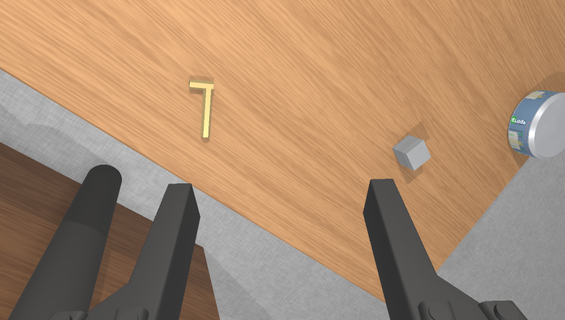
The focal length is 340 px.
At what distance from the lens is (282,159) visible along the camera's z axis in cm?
34.5

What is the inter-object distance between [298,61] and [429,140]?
19.4cm

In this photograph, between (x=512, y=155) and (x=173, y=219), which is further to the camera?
(x=512, y=155)

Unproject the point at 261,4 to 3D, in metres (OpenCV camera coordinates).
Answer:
(-0.018, -0.135, 0.293)

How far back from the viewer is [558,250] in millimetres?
1847

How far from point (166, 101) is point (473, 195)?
1.338ft

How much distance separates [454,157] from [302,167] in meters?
0.207

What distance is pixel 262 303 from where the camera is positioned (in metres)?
1.271

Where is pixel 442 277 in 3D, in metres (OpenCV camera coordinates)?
(0.752, 0.549, 1.583)

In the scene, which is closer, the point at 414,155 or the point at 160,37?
the point at 160,37

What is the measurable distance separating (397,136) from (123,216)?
818 millimetres

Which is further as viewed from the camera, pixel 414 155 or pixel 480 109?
pixel 480 109

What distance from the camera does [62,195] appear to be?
0.823 metres

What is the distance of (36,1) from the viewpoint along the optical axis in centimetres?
24.2

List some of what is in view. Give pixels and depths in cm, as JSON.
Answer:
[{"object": "hex key", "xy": [206, 103], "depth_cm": 29.6}, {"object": "cube", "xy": [411, 152], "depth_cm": 36.6}, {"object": "can", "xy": [538, 125], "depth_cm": 40.7}]

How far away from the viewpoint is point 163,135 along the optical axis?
29.9cm

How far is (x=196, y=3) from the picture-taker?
0.276m

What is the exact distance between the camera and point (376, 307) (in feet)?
4.898
